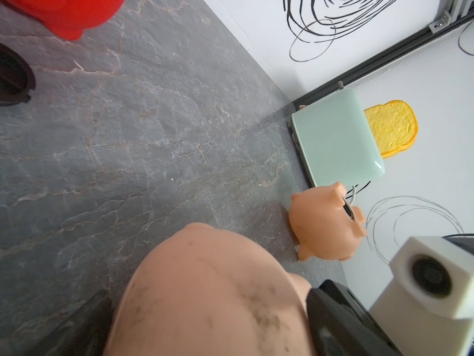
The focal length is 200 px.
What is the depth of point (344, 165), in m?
0.486
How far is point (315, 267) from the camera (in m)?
0.414
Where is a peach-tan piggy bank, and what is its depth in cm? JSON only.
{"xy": [326, 223], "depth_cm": 30.7}
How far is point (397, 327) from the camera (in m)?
0.138
